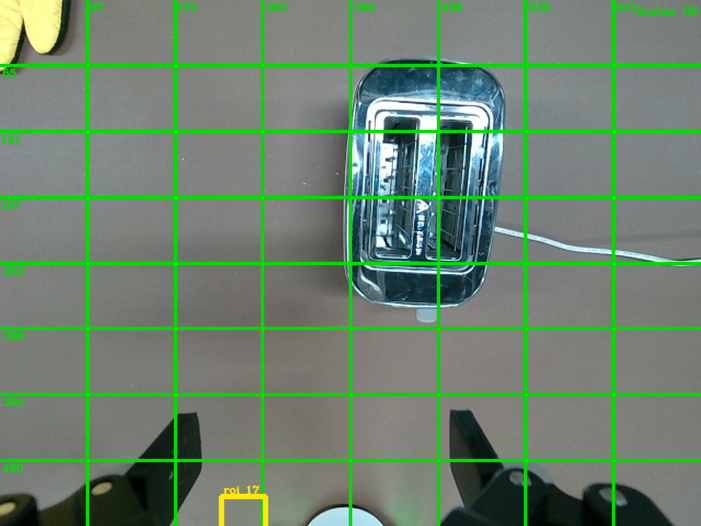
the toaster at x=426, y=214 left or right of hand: right
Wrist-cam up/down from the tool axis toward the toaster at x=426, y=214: up
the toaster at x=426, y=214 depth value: 43 cm
